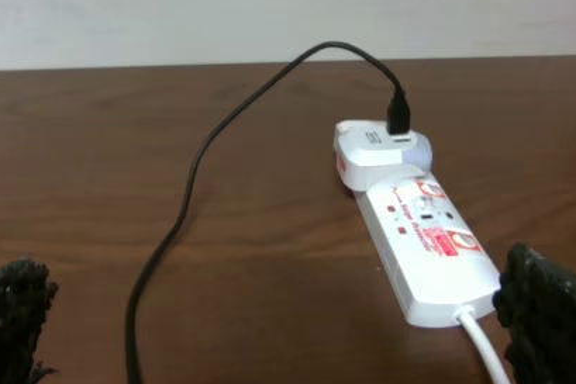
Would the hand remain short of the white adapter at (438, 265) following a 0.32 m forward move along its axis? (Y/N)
N

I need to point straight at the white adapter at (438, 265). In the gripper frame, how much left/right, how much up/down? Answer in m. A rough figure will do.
right 0.11, then down 0.12

